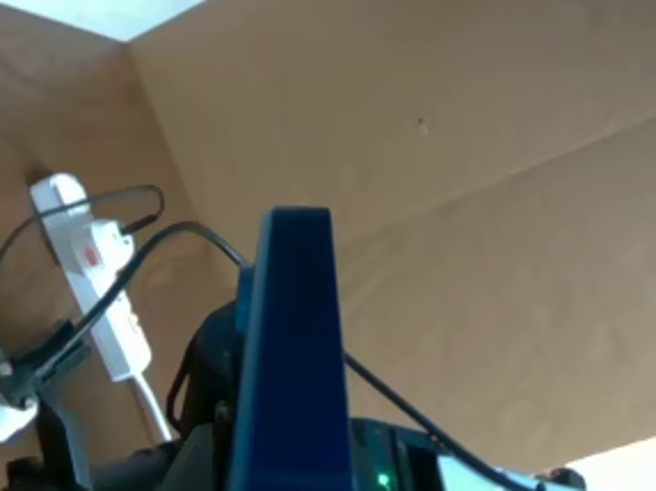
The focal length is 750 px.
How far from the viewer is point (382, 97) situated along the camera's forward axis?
1046mm

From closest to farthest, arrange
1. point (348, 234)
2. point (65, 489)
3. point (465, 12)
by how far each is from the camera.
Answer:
point (65, 489) < point (465, 12) < point (348, 234)

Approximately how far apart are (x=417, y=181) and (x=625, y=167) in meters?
0.272

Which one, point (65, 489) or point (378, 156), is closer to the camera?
point (65, 489)

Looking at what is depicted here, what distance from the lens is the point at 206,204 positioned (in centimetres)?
111.2

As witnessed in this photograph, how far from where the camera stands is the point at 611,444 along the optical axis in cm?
104.3

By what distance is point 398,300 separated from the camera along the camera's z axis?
3.542ft

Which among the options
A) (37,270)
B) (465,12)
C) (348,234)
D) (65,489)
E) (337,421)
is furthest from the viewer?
(348,234)

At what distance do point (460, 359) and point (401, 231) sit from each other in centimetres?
19.8

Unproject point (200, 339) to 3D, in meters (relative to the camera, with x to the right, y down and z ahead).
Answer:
(-0.057, 0.041, 0.329)

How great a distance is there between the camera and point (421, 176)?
1053mm

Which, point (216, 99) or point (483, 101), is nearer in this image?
point (483, 101)

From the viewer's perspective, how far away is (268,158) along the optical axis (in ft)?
3.569

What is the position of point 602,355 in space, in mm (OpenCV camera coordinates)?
(368, 146, 1037)

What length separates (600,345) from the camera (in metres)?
1.037

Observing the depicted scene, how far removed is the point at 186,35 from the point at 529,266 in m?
0.597

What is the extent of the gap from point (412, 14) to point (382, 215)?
0.284 m

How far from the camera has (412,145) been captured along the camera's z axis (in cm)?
104.8

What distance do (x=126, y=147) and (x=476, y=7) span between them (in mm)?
507

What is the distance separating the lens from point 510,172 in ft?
3.378

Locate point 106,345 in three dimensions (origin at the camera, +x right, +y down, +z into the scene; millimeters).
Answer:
(-214, 96, 707)

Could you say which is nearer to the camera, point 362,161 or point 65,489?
point 65,489

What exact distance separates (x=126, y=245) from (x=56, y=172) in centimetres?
12.7
